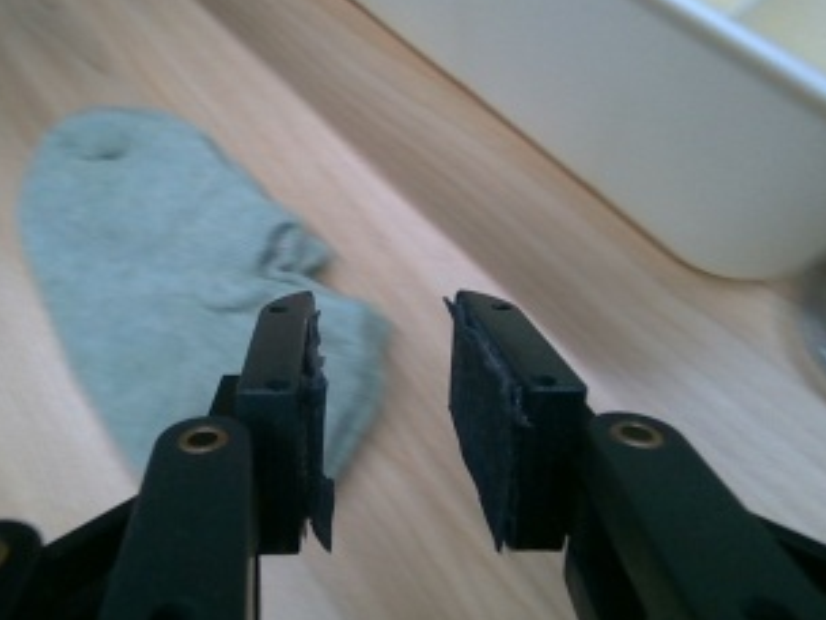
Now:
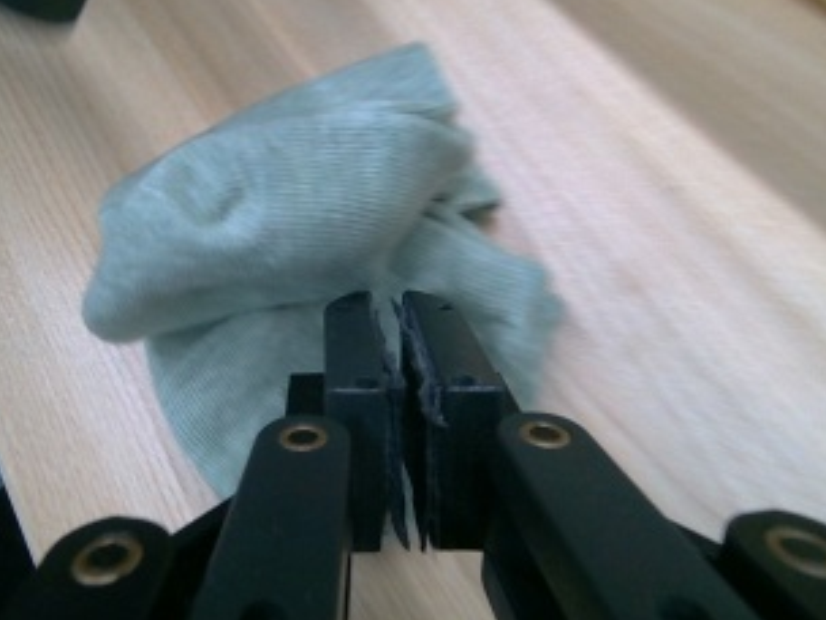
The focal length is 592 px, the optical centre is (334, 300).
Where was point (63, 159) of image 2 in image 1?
out of view
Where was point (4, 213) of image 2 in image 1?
out of view
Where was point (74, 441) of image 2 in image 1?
out of view
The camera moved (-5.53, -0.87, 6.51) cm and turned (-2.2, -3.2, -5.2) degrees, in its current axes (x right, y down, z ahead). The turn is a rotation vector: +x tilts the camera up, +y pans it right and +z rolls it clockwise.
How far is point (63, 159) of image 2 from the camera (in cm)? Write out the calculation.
Match in image 1: out of view, so can't triangulate
Depth ≈ 16.2 cm
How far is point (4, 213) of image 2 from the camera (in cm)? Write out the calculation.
Match in image 1: out of view, so can't triangulate
Depth ≈ 15.9 cm
